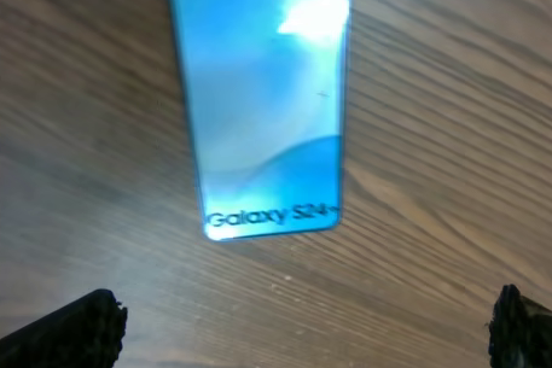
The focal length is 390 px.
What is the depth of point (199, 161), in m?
0.197
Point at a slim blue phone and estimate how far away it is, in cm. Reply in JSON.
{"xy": [260, 5], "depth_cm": 17.0}
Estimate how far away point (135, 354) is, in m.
0.252
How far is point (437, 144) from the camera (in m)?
0.224
